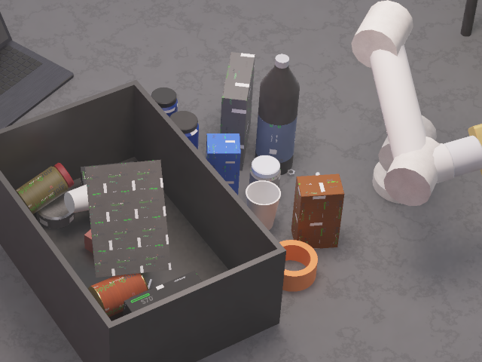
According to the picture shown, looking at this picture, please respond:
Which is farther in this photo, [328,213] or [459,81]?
[459,81]

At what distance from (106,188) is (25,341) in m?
0.35

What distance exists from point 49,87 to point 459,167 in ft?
3.50

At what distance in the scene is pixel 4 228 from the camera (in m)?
3.22

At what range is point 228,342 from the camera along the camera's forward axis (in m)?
3.10

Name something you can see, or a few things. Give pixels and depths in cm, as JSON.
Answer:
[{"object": "book", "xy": [128, 218], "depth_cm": 313.3}, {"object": "can", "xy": [55, 214], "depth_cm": 330.9}]

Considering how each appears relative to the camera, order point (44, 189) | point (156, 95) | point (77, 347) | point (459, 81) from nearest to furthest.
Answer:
point (77, 347) → point (44, 189) → point (156, 95) → point (459, 81)

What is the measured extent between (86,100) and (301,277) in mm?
607

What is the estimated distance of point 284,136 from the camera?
11.159 ft

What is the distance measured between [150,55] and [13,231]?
776 mm

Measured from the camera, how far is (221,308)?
3011mm

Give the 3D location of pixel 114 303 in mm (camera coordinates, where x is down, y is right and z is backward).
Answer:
(250, -259, -3106)

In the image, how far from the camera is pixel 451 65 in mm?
3798

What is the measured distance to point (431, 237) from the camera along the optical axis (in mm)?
3365

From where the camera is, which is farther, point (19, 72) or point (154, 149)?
point (19, 72)

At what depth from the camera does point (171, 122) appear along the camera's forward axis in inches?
128.70

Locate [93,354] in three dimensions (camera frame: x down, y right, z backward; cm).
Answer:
(34.2, -29.1, -299.1)

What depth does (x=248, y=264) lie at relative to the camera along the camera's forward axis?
9.777ft
